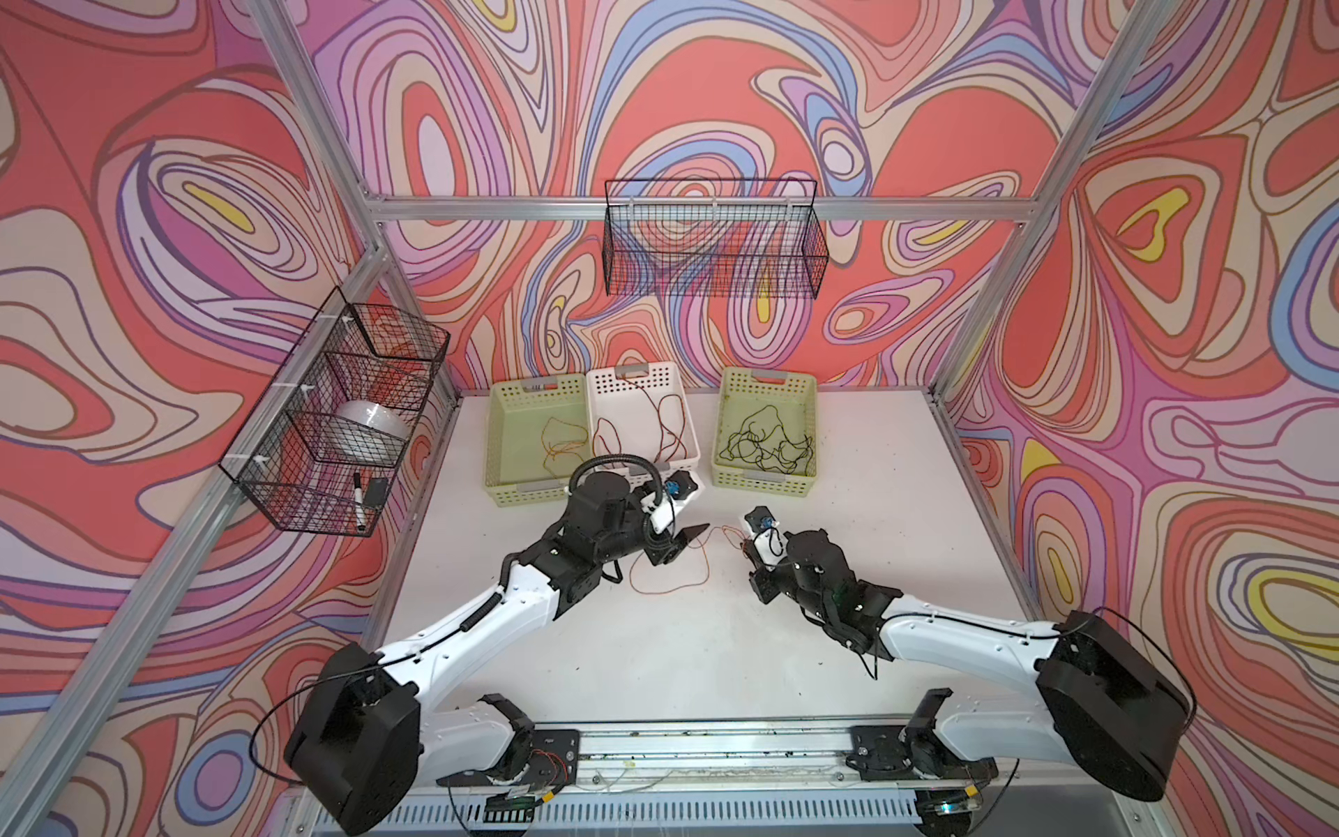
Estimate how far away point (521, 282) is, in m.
1.060
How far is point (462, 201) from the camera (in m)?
0.913
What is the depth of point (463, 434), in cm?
115.6
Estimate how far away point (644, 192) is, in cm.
93.4
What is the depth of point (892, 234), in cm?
100.0
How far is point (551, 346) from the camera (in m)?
1.181
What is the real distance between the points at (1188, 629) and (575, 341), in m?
1.135
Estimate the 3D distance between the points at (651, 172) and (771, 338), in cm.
45.2
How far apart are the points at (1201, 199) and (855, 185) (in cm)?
47.2
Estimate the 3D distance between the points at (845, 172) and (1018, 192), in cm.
32.4
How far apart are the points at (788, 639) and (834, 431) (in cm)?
50.2
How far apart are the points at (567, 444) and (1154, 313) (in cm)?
99.2
